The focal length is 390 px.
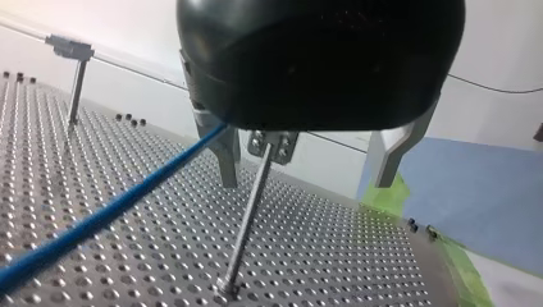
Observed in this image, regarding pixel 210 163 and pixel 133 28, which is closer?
pixel 210 163

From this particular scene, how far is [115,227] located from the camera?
0.33m

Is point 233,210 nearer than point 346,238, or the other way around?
point 233,210

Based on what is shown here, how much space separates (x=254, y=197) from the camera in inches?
11.08

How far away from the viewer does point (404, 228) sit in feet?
2.03

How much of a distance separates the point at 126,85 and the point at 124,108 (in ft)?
0.23

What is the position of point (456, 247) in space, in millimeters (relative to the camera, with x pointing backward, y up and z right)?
(-605, -127, 280)

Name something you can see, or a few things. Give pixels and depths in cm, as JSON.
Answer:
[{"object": "clip-topped post", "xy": [249, 218], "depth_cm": 28.4}]

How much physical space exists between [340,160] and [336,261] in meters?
0.67

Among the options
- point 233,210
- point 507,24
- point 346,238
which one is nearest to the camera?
point 233,210

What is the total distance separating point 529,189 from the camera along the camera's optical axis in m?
0.87

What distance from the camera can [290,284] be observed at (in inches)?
13.30

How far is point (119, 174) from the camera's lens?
443mm

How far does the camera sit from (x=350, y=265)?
41.3 centimetres

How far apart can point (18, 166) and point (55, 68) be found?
3.336ft

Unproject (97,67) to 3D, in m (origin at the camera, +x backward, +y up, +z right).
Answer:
(-1.200, 0.303, -0.547)

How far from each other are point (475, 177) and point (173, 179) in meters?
0.73

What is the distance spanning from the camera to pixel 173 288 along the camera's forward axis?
279 mm
